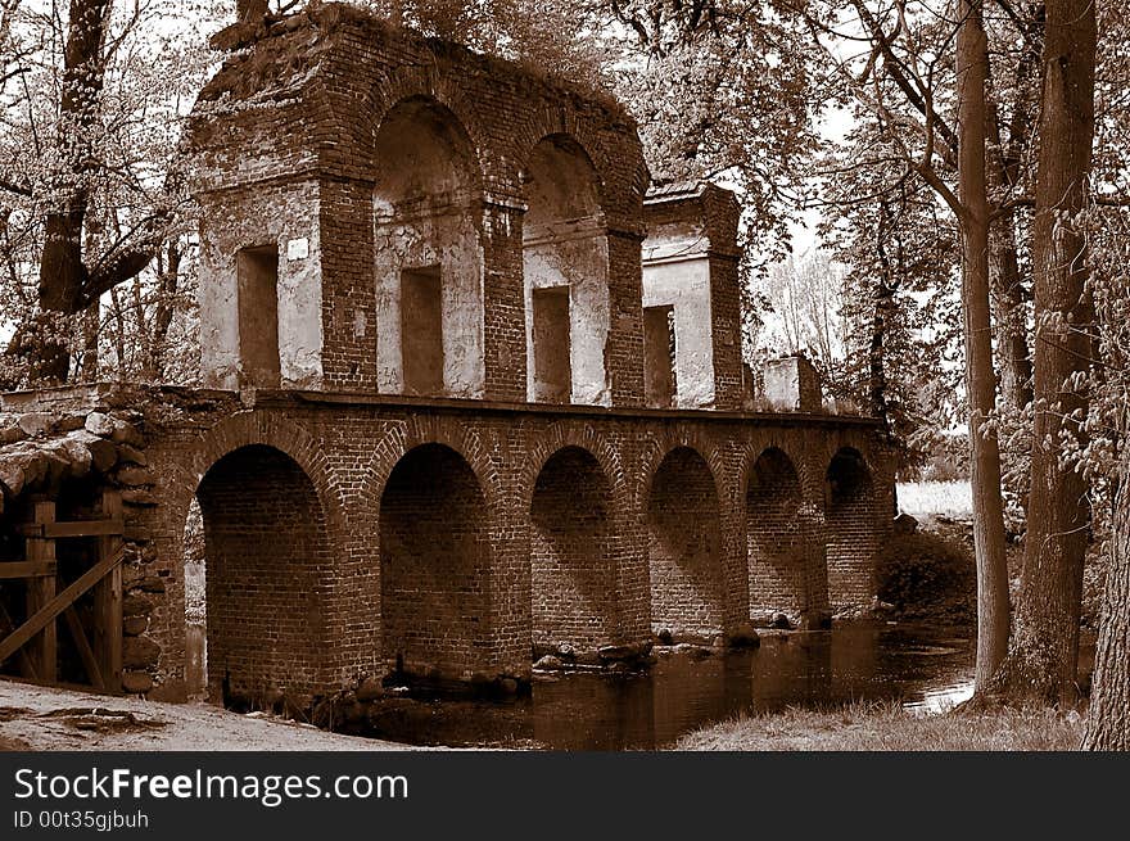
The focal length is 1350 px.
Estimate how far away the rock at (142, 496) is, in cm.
1249.2
